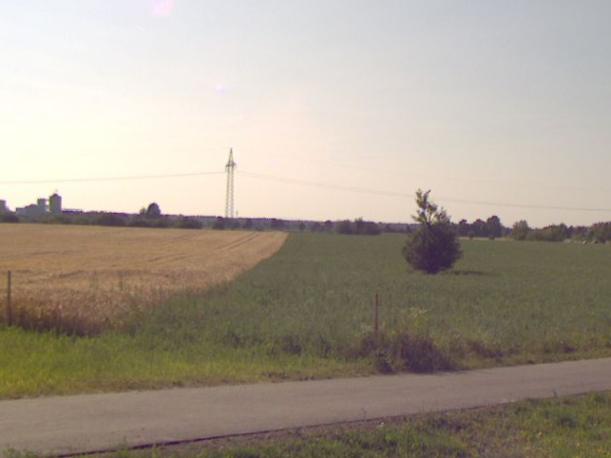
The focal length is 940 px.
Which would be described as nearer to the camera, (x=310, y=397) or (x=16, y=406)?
(x=16, y=406)

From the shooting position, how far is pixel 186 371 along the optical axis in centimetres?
1402

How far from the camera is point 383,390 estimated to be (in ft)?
43.2

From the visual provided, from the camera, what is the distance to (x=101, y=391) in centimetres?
1197

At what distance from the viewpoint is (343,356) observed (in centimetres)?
1687

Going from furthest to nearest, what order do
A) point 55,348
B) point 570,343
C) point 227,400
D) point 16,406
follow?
1. point 570,343
2. point 55,348
3. point 227,400
4. point 16,406

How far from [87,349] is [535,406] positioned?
327 inches

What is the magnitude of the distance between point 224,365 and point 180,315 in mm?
6454

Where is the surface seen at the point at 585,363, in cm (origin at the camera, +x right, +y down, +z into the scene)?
(572, 263, 1904)

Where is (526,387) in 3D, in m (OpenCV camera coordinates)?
(3.38, 2.31, 14.25)

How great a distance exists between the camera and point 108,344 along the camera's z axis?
1768 cm

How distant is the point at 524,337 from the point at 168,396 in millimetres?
11193

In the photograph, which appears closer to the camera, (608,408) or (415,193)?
(608,408)

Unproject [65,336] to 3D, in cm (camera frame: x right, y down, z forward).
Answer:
(-458, 198, 1814)

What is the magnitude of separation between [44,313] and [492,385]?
31.5ft

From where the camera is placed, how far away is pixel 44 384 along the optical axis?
1213cm

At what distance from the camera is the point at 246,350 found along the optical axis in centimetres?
1692

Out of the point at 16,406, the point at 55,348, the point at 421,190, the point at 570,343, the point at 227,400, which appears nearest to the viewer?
the point at 16,406

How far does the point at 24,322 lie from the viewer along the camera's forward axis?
63.1 feet

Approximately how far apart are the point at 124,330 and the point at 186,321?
5.93 feet

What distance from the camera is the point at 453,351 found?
60.0ft

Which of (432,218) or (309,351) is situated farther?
(432,218)

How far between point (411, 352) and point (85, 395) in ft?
23.3
